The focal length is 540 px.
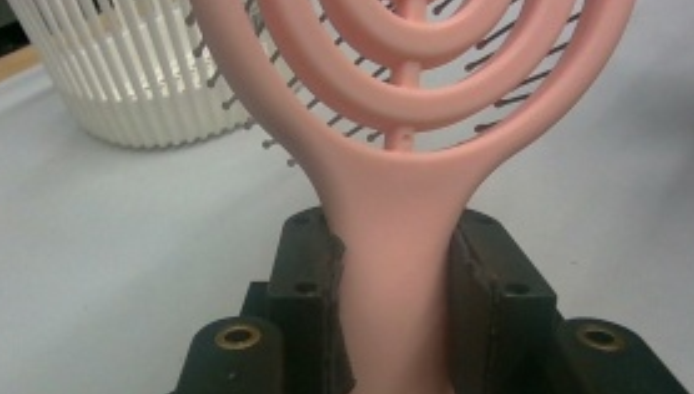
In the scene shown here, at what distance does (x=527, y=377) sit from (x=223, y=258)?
170 millimetres

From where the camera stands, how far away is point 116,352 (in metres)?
0.187

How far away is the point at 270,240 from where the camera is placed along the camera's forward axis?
0.226 metres

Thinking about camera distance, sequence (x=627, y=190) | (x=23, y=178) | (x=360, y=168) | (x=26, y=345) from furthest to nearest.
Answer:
(x=23, y=178) > (x=627, y=190) > (x=26, y=345) > (x=360, y=168)

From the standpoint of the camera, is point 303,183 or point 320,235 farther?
point 303,183

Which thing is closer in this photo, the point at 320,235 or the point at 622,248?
the point at 320,235

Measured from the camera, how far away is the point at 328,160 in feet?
0.254

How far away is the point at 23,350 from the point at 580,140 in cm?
25.3

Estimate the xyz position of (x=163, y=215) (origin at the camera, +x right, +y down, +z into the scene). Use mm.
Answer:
(-83, 9, 245)

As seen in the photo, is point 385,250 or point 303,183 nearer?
point 385,250

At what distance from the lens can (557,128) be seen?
0.271m

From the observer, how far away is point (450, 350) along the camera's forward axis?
0.267ft

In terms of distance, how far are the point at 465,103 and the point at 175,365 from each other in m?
0.146

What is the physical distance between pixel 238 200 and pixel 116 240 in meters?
0.056

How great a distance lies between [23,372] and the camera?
183 millimetres

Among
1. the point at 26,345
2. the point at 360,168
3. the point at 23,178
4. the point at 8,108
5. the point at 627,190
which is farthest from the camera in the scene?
the point at 8,108

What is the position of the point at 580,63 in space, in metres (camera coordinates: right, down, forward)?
(0.035, -0.020, 0.083)

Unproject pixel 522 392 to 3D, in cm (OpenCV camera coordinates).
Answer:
(2.2, 2.5, 6.7)

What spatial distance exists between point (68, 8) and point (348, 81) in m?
0.209

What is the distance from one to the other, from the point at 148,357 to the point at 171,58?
5.47 inches

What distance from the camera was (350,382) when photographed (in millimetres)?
79

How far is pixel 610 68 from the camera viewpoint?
1.020 feet

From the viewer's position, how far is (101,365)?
184 mm
